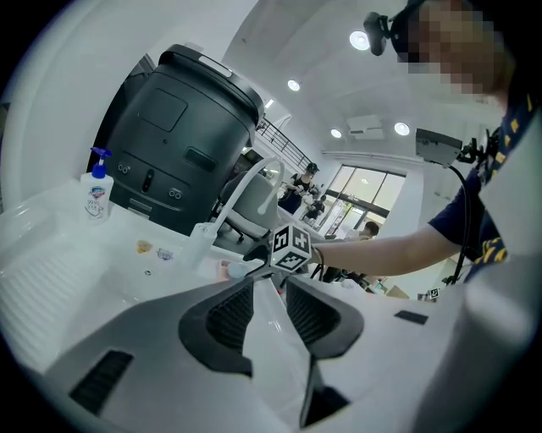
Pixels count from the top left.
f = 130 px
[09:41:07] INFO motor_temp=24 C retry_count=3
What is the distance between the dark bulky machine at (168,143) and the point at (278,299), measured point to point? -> Somewhere around 627 millimetres.
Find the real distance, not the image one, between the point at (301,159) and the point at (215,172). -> Close to 5984 millimetres.
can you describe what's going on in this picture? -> it's a fisheye view from a gripper in a bright indoor room with white walls and round ceiling lights. a person in a dark patterned top is reaching in from the right, and there's a white surface on the left with some items on it. more people can be seen in the background near some large windows.
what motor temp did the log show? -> 24 c
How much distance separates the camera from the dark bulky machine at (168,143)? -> 340 millimetres, roughly.
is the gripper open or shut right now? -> it's open, with a gap between the two jaws.
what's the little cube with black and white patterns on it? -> it's a cube covered in black and white square markers, like the ones used for tracking.
